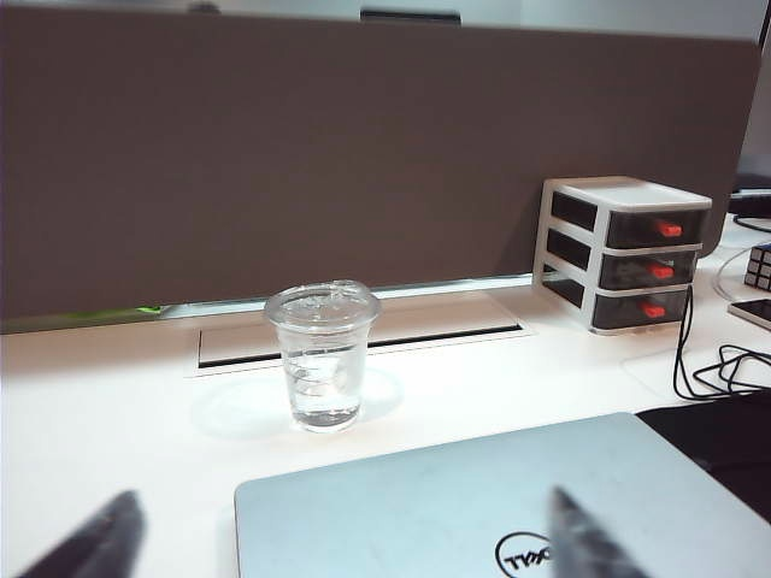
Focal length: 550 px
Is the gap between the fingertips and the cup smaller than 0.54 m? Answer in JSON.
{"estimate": true}
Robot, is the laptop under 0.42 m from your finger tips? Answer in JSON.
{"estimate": true}
